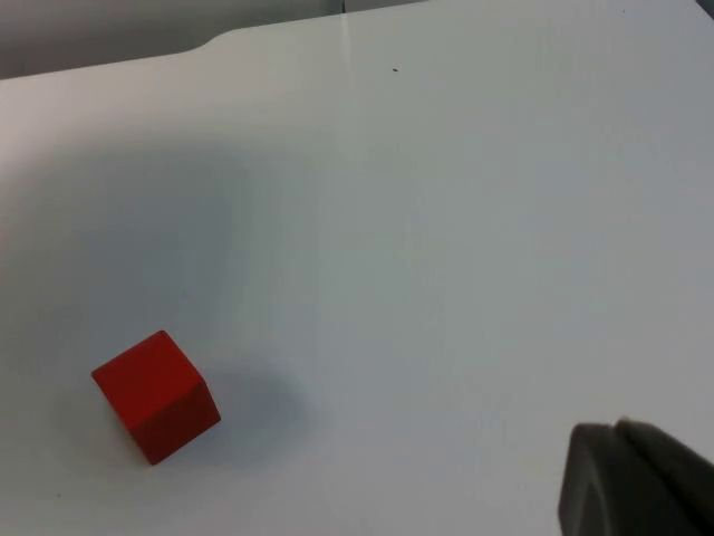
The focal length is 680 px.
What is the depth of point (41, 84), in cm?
69.3
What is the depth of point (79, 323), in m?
0.498
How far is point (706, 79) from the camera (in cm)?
62.9
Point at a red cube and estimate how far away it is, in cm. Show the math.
Pixel: (152, 385)
Endpoints: (129, 350), (189, 440)
Size in pixels = √((189 - 129)² + (440 - 350)²) = 108 px
Physical size ≈ 6.8 cm
Distance = focal length · physical size / size in pixels = 680 · 6.8 / 108 = 42.8 cm
